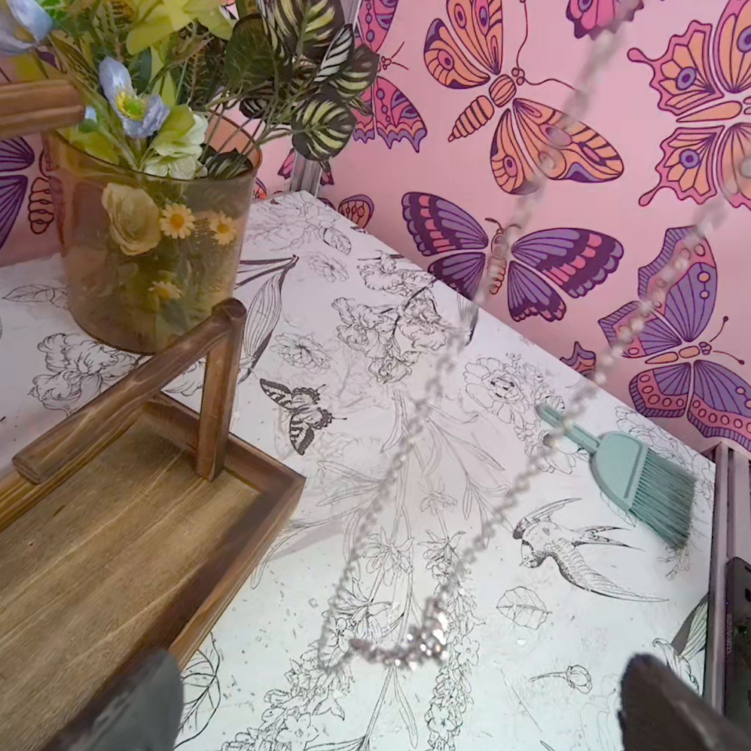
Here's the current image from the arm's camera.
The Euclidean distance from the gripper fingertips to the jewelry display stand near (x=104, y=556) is 31.0 centimeters.
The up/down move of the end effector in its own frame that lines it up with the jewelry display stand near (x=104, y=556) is 15.0 centimeters down.
